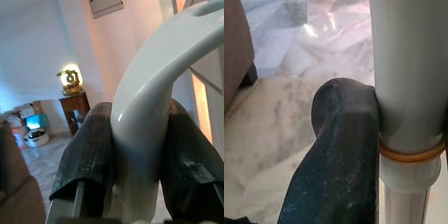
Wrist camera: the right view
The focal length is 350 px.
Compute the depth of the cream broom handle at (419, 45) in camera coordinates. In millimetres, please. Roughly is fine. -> ~72 mm
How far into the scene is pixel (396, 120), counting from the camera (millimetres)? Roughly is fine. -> ~90 mm
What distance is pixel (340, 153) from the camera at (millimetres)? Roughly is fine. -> ~67 mm
